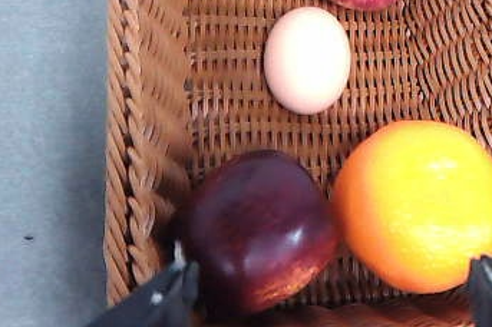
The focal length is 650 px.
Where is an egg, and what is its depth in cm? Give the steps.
Pixel: (309, 50)
Endpoints: (307, 7), (307, 114)
Size in pixels = 114 - 7 = 107 px
Real size: about 5.4 cm
Depth = focal length * real size / size in pixels = 650 * 5.4 / 107 = 32.8 cm
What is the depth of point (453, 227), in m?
0.264
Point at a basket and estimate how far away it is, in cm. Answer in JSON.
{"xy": [439, 56], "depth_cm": 35.9}
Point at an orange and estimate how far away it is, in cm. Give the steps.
Pixel: (420, 192)
Endpoints: (364, 262), (480, 146)
Size in pixels = sqrt((480 - 364)^2 + (262 - 146)^2) = 164 px
Real size: about 7.1 cm
Depth = focal length * real size / size in pixels = 650 * 7.1 / 164 = 28.1 cm
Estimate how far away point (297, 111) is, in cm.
31.6
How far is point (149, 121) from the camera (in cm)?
26.9
